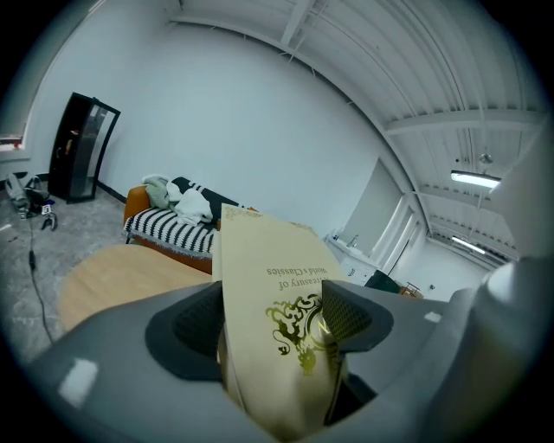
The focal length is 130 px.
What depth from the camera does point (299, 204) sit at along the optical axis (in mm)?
1650

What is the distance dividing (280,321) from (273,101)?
1.839 meters

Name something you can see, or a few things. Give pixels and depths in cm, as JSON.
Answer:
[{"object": "book", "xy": [277, 291], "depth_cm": 8.8}]

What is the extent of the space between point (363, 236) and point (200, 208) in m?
2.719

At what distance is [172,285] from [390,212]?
11.836ft

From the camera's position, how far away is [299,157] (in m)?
1.483

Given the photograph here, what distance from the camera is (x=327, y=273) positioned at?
0.109 metres

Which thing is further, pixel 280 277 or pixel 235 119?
pixel 235 119

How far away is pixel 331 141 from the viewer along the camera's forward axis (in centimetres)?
151.2

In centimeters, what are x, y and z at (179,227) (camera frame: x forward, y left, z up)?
(86.2, 72.9, -6.7)

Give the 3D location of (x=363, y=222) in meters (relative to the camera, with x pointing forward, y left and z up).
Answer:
(2.151, -1.627, -0.068)

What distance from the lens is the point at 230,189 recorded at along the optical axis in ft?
4.626

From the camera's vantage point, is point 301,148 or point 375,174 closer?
point 301,148

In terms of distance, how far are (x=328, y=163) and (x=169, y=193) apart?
1.818 metres

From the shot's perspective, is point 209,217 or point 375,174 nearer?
point 209,217

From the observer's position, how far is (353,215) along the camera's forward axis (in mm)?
1994

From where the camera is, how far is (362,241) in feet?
7.581

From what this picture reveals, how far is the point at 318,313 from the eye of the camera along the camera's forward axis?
83 millimetres
